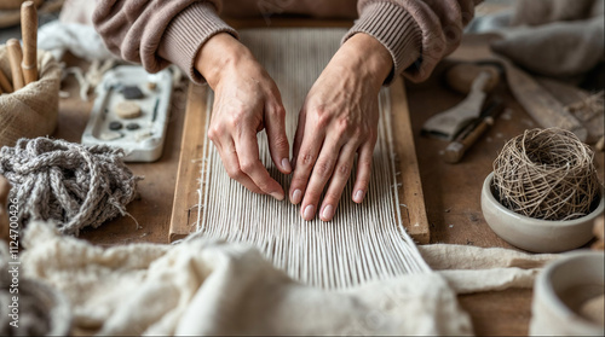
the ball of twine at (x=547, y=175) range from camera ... 856 millimeters
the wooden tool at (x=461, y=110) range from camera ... 1108 millimeters
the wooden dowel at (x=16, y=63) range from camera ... 1018 millimeters
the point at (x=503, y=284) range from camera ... 856 millimeters
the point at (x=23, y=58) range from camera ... 1011 millimeters
